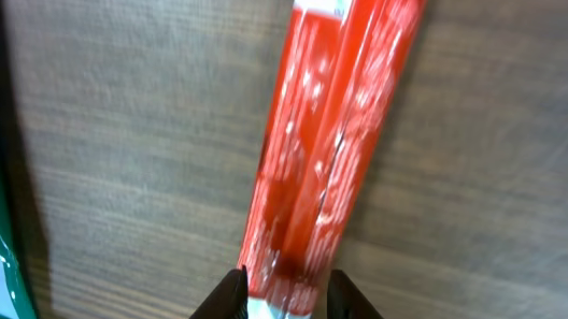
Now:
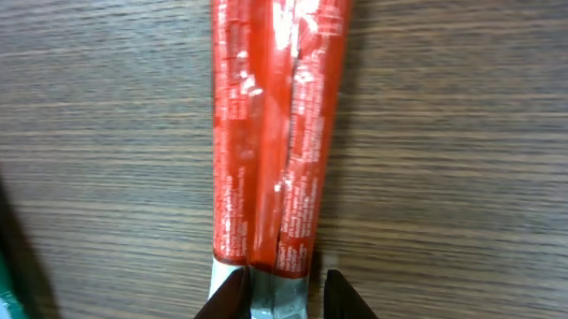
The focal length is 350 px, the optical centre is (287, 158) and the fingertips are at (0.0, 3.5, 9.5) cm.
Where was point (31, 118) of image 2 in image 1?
[71, 95]
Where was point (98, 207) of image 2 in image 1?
[116, 187]
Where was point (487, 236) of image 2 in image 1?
[458, 273]
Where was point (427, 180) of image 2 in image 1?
[419, 221]
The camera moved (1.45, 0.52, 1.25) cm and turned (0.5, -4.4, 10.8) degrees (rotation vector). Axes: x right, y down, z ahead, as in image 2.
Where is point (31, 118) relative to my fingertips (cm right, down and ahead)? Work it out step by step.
Match in image 1: (71, 95)
Lens distortion: small
Corrected for the turn = (71, 95) rotated by (-0.5, 4.4, -10.8) degrees = (99, 138)
Shift in x = 99 - 31 = 68 px
Pixels from centre = 99 - 287 = -188 px
Depth = (focal length * move right - pixels from centre * move ahead) / shift = (350 * 1.45 - (-188) * 1.25) / 68 = (507.5 - (-235)) / 68 = 742.5 / 68 = 10.9 cm
Right of the camera = (x - centre x) * depth / focal length = (31 - 287) * 10.9 / 350 = -8.0 cm
Down from the camera = (y - centre y) * depth / focal length = (118 - 158) * 10.9 / 350 = -1.2 cm
Offset = (right, down, depth) - fingertips = (-8.0, -1.2, 10.9) - (0.0, 3.5, 9.5) = (-8.0, -4.7, 1.4) cm
Between the fingers? no
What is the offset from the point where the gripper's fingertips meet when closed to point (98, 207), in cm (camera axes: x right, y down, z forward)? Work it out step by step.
Match in image 1: (116, 187)
Lens distortion: small
Corrected for the turn = (116, 187) rotated by (-0.5, 4.4, -10.8) degrees = (156, 217)
Shift in x = 156 - 98 = 58 px
Pixels from centre = 156 - 287 = -131 px
Depth = (focal length * move right - pixels from centre * move ahead) / shift = (350 * 1.45 - (-131) * 1.25) / 58 = (507.5 - (-163.75)) / 58 = 671.25 / 58 = 11.6 cm
Right of the camera = (x - centre x) * depth / focal length = (98 - 287) * 11.6 / 350 = -6.3 cm
Down from the camera = (y - centre y) * depth / focal length = (207 - 158) * 11.6 / 350 = 1.6 cm
Offset = (right, down, depth) - fingertips = (-6.3, 1.6, 11.6) - (0.0, 3.5, 9.5) = (-6.3, -1.9, 2.1) cm
Between the fingers? no
